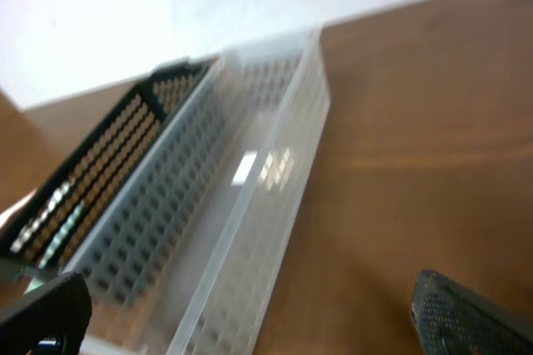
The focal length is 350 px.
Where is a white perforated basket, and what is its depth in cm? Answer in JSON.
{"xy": [177, 258], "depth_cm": 31.2}
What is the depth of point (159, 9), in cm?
62.4
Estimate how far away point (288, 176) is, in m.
0.276
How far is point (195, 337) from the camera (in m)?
0.173
